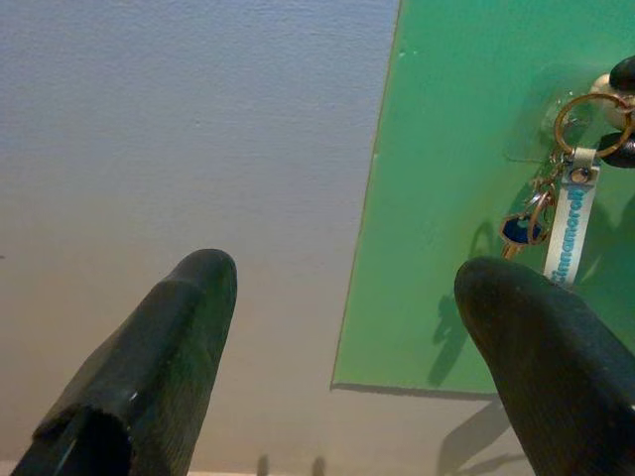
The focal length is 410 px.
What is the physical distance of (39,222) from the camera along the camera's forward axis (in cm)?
29.9

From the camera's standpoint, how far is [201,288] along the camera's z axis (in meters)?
0.077

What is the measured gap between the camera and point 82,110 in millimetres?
236

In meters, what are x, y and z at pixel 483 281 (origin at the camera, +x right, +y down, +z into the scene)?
(0.036, 0.010, 0.090)

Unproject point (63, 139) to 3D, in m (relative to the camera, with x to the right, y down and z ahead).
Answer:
(-0.160, -0.061, 0.249)

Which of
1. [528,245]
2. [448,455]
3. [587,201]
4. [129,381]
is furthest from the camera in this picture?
[448,455]

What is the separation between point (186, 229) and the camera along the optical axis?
0.301 metres

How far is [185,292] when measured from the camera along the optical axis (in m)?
0.074

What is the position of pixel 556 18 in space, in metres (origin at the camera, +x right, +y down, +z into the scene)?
(0.113, -0.105, 0.192)

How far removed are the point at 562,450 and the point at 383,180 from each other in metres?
0.209

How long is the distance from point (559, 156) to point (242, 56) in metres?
0.188

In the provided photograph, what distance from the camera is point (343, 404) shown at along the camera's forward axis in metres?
0.495

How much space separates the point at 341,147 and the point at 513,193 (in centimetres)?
11.6

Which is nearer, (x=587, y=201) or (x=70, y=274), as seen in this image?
(x=587, y=201)

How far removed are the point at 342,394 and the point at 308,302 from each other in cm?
17.6

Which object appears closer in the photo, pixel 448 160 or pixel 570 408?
pixel 570 408

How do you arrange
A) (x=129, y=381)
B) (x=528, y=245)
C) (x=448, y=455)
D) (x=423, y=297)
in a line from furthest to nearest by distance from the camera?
1. (x=448, y=455)
2. (x=423, y=297)
3. (x=528, y=245)
4. (x=129, y=381)

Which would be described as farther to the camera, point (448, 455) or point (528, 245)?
point (448, 455)

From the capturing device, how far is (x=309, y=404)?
49.8 centimetres

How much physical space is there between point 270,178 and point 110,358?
21.6 centimetres

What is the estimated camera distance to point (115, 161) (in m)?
0.260

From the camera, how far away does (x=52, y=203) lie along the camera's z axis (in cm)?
28.6
